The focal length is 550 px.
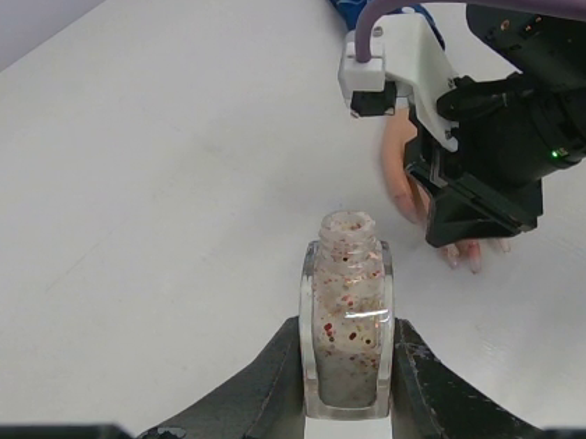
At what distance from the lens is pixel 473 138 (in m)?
0.31

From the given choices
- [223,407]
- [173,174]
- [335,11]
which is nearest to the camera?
[223,407]

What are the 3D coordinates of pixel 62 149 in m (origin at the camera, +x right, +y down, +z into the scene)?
(-0.218, -0.065, 0.555)

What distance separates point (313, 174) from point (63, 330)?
0.791 feet

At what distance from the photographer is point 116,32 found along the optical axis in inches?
25.42

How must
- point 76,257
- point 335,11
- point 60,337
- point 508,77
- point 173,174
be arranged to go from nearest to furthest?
point 508,77, point 60,337, point 76,257, point 173,174, point 335,11

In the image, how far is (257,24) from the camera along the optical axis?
623 mm

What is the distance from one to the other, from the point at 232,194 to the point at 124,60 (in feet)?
0.74

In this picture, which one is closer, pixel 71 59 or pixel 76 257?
pixel 76 257

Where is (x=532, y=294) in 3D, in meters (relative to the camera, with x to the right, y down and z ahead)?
(0.186, 0.058, 0.404)

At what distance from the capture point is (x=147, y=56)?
0.62m

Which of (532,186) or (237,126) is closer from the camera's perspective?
(532,186)

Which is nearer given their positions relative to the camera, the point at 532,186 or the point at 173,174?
the point at 532,186

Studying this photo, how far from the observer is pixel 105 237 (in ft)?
1.60

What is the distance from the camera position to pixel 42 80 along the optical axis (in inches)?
24.23

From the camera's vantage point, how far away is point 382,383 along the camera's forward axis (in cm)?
11.8

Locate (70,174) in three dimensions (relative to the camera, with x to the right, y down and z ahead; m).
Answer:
(-0.204, -0.040, 0.535)

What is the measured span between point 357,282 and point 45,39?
647 millimetres

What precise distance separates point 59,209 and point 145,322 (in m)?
0.15

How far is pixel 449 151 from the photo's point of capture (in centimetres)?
30.4

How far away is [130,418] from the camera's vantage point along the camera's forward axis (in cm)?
39.4

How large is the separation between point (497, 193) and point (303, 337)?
0.754ft

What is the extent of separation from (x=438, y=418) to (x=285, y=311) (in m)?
0.35
